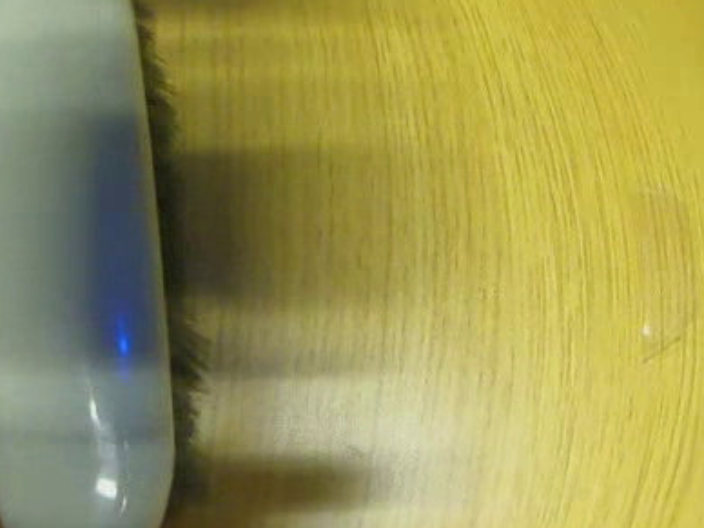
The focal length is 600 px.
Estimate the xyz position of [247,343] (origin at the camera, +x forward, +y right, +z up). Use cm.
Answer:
(14.1, -2.6, -2.2)

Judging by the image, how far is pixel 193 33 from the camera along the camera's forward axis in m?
0.150

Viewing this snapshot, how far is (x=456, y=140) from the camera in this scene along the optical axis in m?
0.163

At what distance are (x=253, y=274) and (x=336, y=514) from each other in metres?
0.074

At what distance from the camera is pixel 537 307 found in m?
0.162

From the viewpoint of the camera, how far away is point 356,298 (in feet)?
0.490

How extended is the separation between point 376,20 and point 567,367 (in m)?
0.123

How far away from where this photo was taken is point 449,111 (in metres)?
0.164

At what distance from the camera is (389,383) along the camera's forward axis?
14.9 centimetres

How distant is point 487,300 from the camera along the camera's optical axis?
0.158m

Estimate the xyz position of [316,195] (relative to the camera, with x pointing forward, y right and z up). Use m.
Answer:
(0.150, -0.009, 0.020)

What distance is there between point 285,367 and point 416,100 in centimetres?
9.0

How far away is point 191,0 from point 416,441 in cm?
15.1

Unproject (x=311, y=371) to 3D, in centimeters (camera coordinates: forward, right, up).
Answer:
(14.4, -0.9, -3.0)

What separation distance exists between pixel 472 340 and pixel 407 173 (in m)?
0.052

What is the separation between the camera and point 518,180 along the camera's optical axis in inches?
6.52

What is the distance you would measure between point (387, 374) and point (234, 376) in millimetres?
40

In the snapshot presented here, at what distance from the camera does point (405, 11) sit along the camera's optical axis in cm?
16.7
